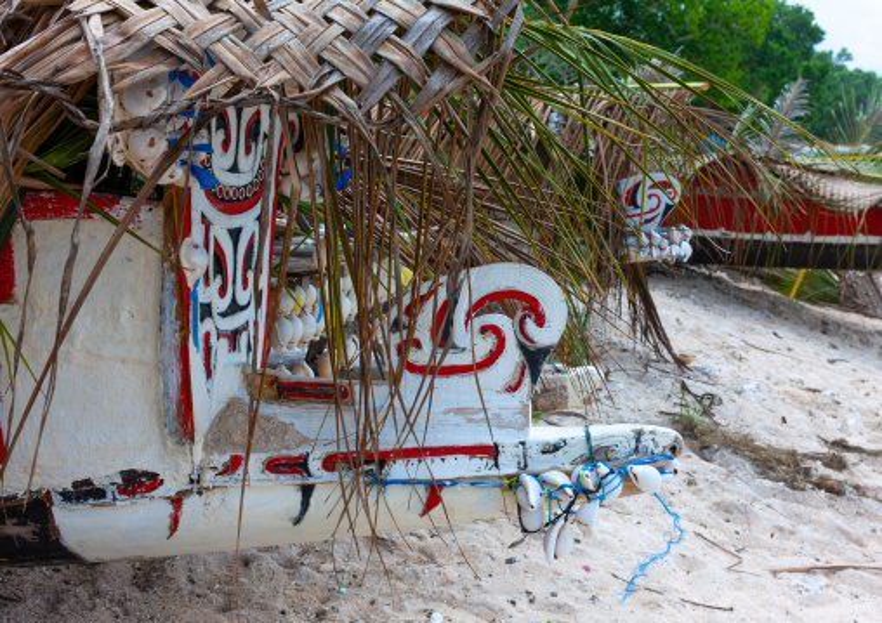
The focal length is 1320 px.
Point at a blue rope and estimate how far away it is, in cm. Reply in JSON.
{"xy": [655, 556], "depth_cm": 306.2}
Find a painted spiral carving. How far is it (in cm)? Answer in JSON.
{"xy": [487, 330], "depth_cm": 215.0}
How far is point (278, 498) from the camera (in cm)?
213.3
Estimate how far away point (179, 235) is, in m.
1.985
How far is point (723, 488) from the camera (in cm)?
356.3
